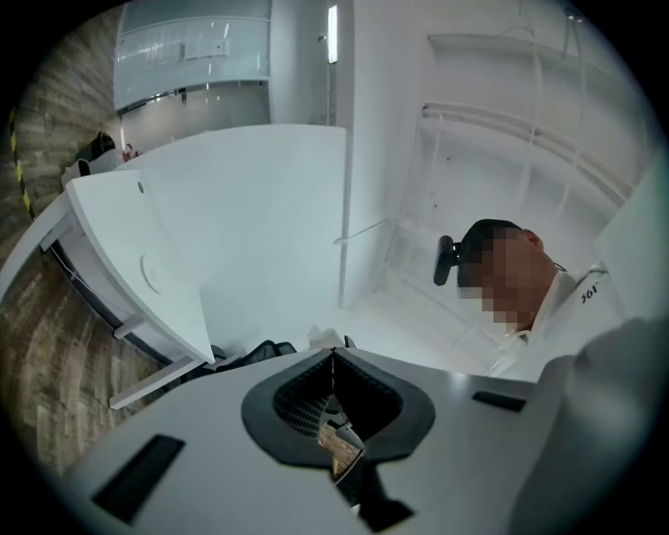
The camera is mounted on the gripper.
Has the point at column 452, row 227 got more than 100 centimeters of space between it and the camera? yes
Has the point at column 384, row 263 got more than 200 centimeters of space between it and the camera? yes
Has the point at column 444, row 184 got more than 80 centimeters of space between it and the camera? yes
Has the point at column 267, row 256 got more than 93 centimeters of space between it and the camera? yes
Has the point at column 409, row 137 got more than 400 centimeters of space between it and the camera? no
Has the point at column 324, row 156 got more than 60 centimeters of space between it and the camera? yes
